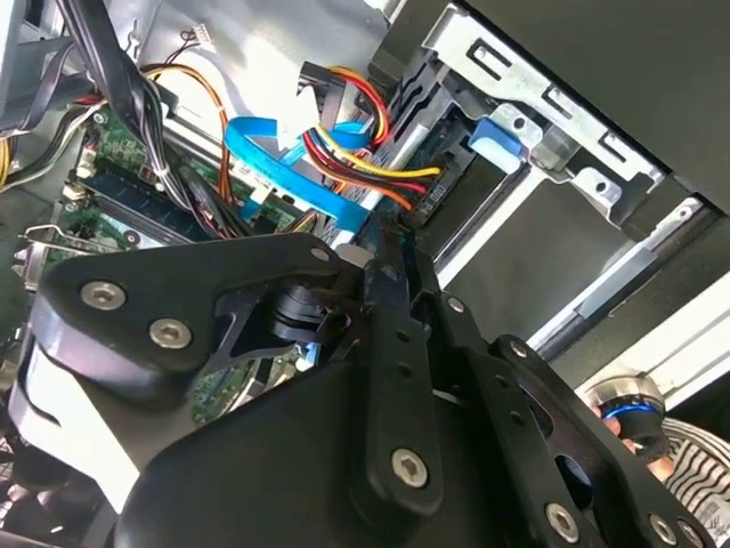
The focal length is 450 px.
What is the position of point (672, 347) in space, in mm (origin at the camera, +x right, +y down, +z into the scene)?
(268, 65, 388)

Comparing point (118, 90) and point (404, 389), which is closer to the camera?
point (404, 389)

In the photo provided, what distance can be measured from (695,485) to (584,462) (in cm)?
71.2

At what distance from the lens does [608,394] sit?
401 millimetres

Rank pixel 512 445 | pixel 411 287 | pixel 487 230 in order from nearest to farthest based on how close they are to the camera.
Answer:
pixel 512 445 → pixel 411 287 → pixel 487 230

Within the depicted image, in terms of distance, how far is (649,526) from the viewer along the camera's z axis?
7.6 centimetres

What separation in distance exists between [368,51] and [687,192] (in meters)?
0.198

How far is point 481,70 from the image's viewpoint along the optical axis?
119mm

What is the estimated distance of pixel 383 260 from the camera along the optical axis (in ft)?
0.417

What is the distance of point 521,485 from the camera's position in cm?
6.8

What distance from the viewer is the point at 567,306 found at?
162mm

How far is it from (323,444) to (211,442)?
0.054 feet

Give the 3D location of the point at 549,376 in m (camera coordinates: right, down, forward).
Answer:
(0.047, 0.026, 0.113)

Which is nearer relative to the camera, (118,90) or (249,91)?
(118,90)

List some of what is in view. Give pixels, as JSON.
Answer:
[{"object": "flat blue cable", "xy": [285, 176]}]

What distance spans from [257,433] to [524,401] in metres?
0.053

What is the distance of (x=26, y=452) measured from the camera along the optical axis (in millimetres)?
319

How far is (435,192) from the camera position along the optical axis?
15.1cm
